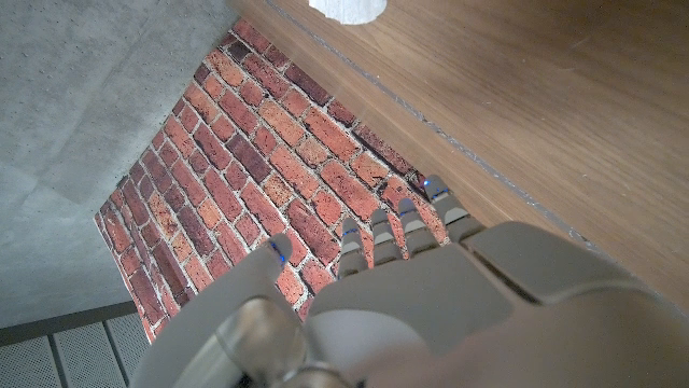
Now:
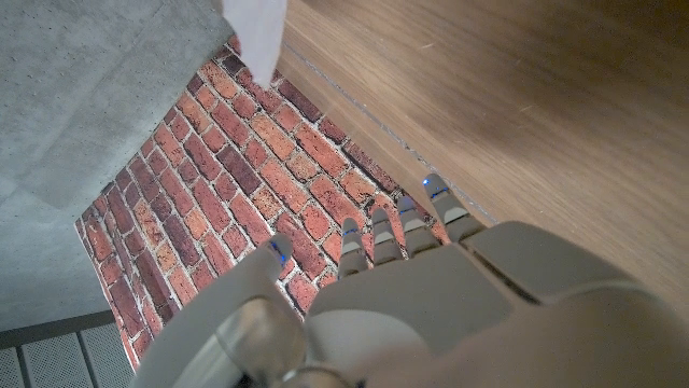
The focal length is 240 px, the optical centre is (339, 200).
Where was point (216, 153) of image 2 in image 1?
[226, 142]
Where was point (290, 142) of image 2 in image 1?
[299, 128]
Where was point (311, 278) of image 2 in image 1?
[325, 264]
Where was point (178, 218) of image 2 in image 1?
[191, 208]
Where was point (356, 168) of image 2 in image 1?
[368, 151]
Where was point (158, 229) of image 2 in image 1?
[173, 220]
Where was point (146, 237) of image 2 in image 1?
[162, 228]
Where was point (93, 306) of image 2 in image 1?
[116, 297]
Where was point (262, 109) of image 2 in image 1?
[269, 95]
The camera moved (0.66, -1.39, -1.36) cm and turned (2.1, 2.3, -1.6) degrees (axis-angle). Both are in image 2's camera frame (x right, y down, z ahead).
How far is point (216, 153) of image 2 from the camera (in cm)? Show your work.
Same point in image 1: (226, 142)
Lens distortion: small
Without the rotation = (226, 142) rotated by (-2.1, -2.3, 1.6) degrees = (217, 147)
Parallax in y = 147 - 153 = -6 px, too small to triangulate
Depth by eye ≈ 77.7 cm
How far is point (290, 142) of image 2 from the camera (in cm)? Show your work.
Same point in image 1: (299, 128)
Lens distortion: small
Without the rotation = (299, 128) rotated by (-2.1, -2.3, 1.6) degrees = (291, 136)
Parallax in y = 136 - 142 = -6 px, too small to triangulate
Depth by eye ≈ 71.1 cm
